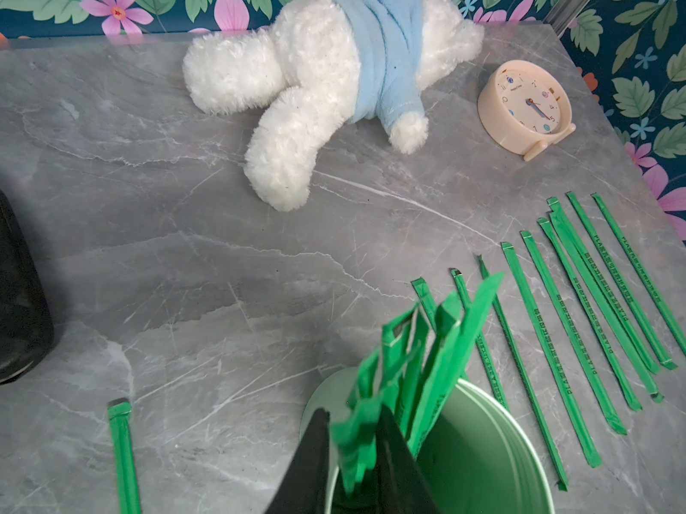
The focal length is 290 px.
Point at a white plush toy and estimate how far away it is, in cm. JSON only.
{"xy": [314, 67], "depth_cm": 25.7}
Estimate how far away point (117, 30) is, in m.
0.333
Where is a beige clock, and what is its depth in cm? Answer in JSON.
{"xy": [526, 115], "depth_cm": 39.4}
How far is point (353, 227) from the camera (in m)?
0.315
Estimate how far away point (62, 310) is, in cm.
23.5
